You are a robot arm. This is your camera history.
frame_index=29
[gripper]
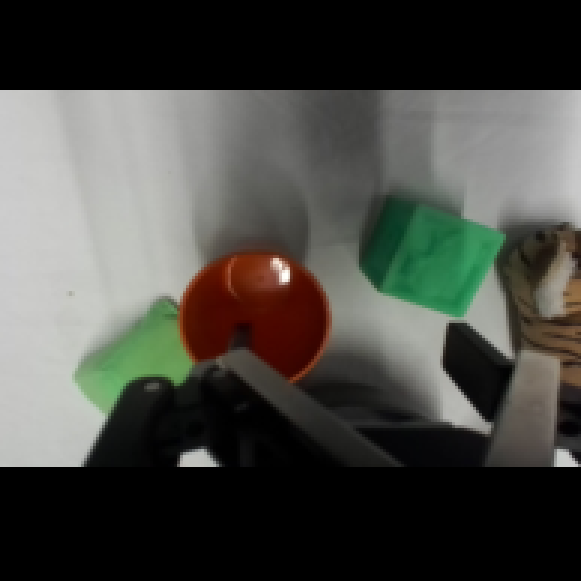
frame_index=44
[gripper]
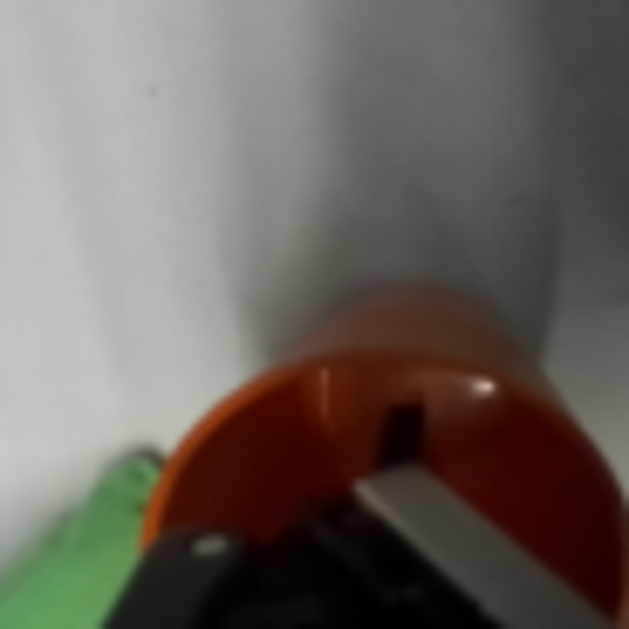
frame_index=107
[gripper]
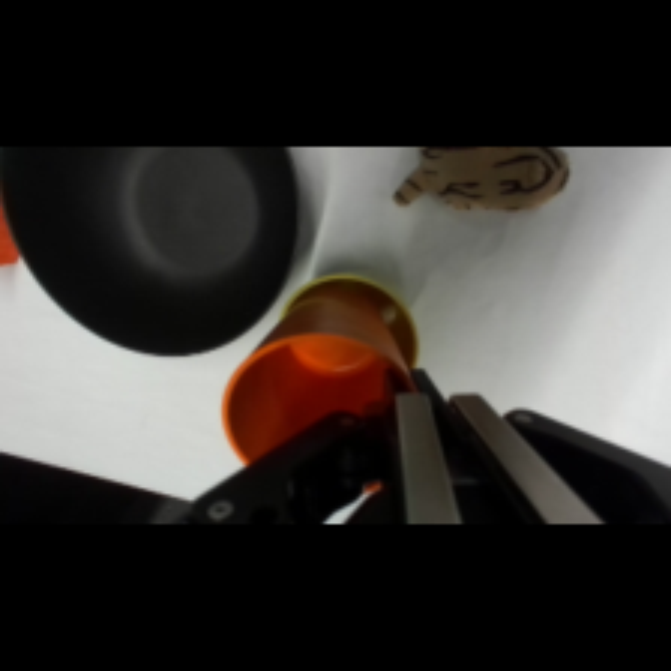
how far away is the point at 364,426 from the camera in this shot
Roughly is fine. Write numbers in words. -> Eleven centimetres.
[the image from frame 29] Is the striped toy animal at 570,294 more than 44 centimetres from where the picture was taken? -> No.
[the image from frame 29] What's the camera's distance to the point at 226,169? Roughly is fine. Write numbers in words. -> Twenty-four centimetres.
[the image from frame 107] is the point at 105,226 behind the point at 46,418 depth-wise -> No.
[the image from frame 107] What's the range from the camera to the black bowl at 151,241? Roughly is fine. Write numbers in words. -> Twenty-six centimetres.
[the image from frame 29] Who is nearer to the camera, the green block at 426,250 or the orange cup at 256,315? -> The green block.
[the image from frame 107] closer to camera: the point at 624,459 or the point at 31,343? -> The point at 624,459.
